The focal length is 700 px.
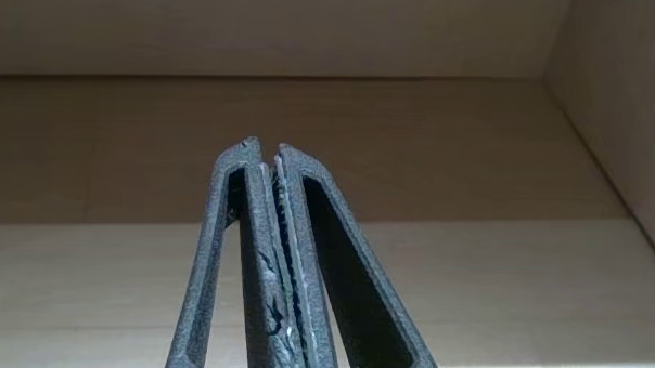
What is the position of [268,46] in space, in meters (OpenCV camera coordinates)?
(-0.113, -0.255, 1.297)

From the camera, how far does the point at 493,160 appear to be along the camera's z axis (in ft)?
4.108

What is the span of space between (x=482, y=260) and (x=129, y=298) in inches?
20.43

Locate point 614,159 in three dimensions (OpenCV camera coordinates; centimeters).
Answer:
(45.6, -3.9, 121.9)

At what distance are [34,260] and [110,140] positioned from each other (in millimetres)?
278

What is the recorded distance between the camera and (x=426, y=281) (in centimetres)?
103.5

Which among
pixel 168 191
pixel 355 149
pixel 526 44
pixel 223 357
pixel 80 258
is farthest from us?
pixel 526 44

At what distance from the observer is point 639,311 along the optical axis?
3.456ft

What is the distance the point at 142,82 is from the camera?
1.286m

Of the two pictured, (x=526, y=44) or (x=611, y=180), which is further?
(x=526, y=44)

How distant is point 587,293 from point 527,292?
0.281 feet

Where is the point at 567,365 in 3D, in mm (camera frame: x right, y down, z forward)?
(307, 237, 969)

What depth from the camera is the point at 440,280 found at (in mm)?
1043

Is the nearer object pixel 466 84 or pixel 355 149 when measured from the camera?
pixel 355 149

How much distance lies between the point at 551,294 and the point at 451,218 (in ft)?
0.597

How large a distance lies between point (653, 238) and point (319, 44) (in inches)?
24.85

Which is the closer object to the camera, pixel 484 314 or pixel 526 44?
pixel 484 314

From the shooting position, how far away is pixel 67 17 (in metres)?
1.190

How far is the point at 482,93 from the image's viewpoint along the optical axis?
139.7 centimetres

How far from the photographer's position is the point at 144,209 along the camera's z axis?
1.059 m

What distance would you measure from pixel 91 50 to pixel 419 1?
59.8 centimetres

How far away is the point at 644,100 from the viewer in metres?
1.150

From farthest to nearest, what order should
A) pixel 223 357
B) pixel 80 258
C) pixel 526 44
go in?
pixel 526 44 → pixel 80 258 → pixel 223 357
